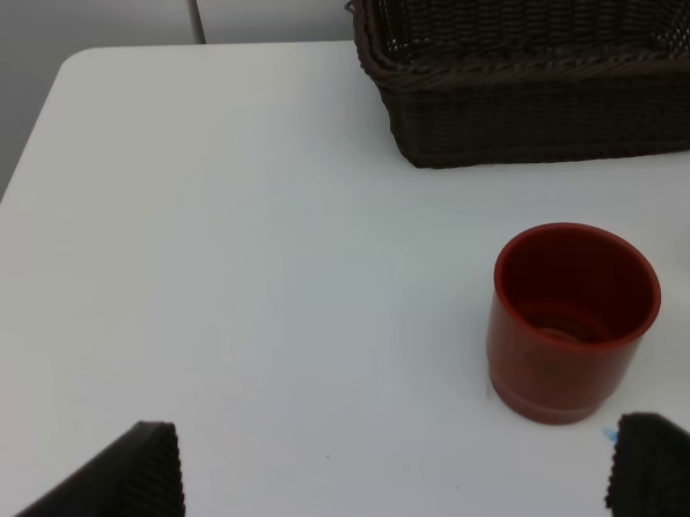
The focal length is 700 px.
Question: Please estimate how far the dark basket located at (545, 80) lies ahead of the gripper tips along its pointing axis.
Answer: 15.3 inches forward.

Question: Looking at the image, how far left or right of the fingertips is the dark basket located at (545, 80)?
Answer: That's 4.5 inches to the right.

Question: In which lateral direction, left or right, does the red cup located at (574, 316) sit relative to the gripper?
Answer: From what I can see, right.

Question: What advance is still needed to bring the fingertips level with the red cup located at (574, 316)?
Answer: It's 11.5 inches.

